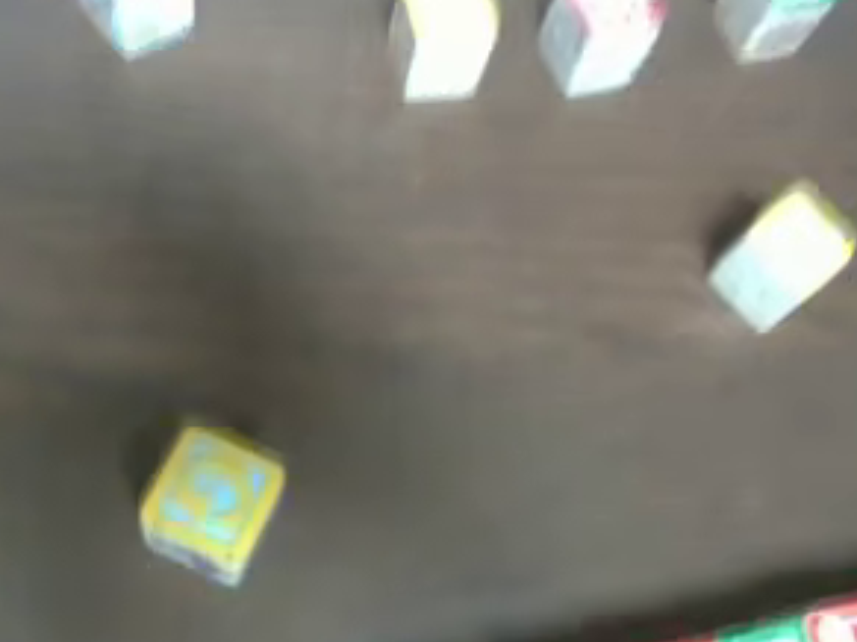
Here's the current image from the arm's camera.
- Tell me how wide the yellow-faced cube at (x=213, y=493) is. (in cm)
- 3.1 centimeters
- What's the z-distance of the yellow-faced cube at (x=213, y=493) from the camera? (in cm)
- 25.6 centimeters
